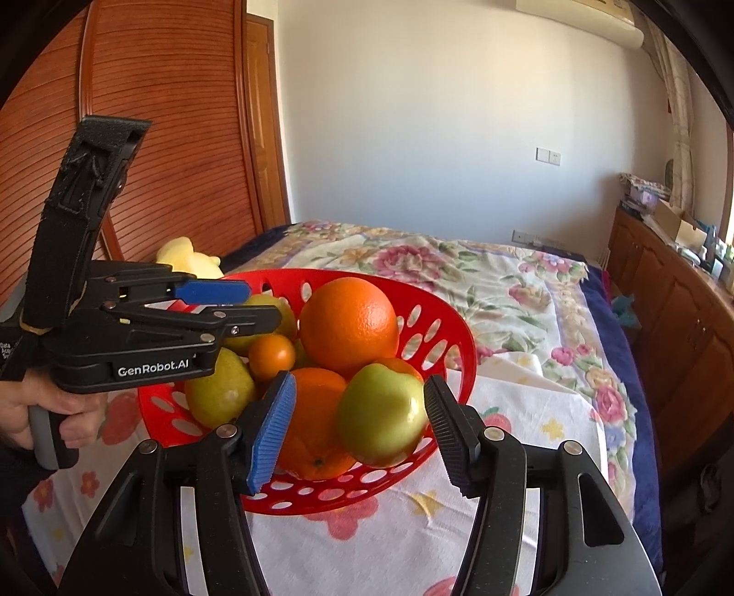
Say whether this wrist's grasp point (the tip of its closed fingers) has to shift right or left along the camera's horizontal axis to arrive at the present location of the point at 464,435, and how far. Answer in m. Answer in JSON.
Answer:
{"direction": "right", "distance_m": 0.030}

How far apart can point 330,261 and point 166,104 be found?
2.899ft

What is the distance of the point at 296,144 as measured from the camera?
1945 millimetres

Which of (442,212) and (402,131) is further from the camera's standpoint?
(442,212)

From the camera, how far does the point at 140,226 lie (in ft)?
2.237

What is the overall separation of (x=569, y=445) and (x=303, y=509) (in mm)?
109

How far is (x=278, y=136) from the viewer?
74.69 inches

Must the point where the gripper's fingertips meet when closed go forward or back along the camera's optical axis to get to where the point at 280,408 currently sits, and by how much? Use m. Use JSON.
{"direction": "back", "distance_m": 0.033}

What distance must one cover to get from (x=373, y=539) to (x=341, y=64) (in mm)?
2258

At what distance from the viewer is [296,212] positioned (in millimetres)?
2320

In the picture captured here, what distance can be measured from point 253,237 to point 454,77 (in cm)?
156.2

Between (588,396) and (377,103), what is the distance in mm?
1960

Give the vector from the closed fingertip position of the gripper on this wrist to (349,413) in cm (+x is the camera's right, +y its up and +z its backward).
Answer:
(-0.6, -1.9, -0.5)

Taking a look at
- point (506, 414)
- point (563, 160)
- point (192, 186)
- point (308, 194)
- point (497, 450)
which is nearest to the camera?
point (497, 450)

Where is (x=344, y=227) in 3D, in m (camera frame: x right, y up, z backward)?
(-0.072, 0.365, -1.321)

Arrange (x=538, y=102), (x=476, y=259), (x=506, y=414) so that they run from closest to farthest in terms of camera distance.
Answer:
(x=506, y=414)
(x=476, y=259)
(x=538, y=102)

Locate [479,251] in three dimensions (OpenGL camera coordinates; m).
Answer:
(0.500, 0.221, -1.097)

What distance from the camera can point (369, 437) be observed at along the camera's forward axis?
0.125m

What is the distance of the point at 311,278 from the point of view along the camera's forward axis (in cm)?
28.9

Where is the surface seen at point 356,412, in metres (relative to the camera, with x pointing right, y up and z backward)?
(-0.002, -0.053, -0.132)

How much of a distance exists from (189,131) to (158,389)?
1.008 m

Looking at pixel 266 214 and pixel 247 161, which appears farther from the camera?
pixel 266 214

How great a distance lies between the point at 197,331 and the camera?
4.83 inches

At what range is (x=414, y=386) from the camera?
0.137m

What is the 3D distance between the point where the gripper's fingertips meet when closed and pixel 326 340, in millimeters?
77

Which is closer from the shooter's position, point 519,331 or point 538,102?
point 519,331

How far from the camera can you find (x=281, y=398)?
98 mm
